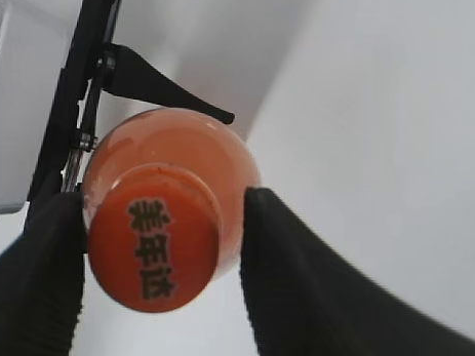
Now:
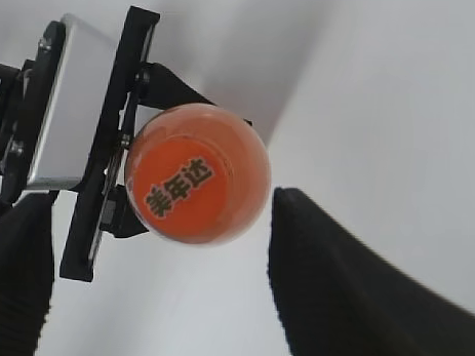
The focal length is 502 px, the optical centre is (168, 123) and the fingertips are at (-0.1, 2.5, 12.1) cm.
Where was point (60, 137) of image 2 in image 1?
out of view
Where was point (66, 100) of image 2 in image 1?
[0, 106]
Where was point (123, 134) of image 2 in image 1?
[82, 134]
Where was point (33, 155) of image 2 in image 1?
out of view
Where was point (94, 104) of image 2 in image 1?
[40, 108]
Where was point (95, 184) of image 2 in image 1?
[51, 188]
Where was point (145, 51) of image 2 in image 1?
[109, 29]
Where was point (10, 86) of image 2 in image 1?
out of view
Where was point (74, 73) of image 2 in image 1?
[10, 72]
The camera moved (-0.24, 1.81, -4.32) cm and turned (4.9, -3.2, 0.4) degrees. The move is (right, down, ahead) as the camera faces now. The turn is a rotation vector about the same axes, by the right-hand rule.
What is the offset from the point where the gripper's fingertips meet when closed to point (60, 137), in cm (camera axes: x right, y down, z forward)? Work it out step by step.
Match in image 1: out of view, so can't triangulate
Depth by eye ≈ 20.5 cm
Right of the camera = (x − centre x) × depth ÷ focal length = (60 − 168) × 20.5 ÷ 502 = -4.4 cm
Down from the camera = (y − centre y) × depth ÷ focal length = (137 − 123) × 20.5 ÷ 502 = 0.6 cm
From the fingertips = (right, down, depth) − fingertips = (-4.4, 0.6, 20.5) − (-0.1, 2.5, 12.1) = (-4.3, -1.9, 8.4) cm
Between the fingers? no
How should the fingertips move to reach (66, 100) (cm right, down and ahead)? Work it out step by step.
Match in image 1: (0, 106)
Lens distortion: small
With the camera's turn undone = (0, 106) rotated by (-4.9, 3.2, -0.4) degrees = (31, 150)
Disparity in y = 150 − 100 = 50 px
Pixels from centre = 150 − 123 = 27 px
Depth = (focal length × move down − pixels from centre × move ahead) ÷ disparity = (502 × 1.81 − 27 × (-4.32)) ÷ 50 = (908.62 − (-116.64)) ÷ 50 = 1025.26 ÷ 50 = 20.5 cm
Right of the camera = (x − centre x) × depth ÷ focal length = (66 − 168) × 20.5 ÷ 502 = -4.2 cm
Down from the camera = (y − centre y) × depth ÷ focal length = (100 − 123) × 20.5 ÷ 502 = -0.9 cm
From the fingertips = (right, down, depth) − fingertips = (-4.2, -0.9, 20.5) − (-0.1, 2.5, 12.1) = (-4.1, -3.4, 8.4) cm
Between the fingers? no
